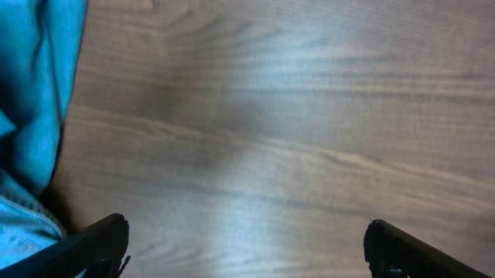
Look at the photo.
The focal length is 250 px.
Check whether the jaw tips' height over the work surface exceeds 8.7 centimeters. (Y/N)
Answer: Y.
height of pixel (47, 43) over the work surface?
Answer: 1.7 centimeters.
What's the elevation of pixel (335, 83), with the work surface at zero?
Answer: 0.0 centimeters.
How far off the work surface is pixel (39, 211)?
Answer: 4.3 centimeters.
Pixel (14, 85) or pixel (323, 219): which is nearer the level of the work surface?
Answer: Pixel (323, 219).
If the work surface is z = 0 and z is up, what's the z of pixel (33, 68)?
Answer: 2.3 centimeters.
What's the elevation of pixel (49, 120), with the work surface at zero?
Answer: 2.2 centimeters.
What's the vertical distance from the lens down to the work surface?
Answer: 28.3 centimeters.
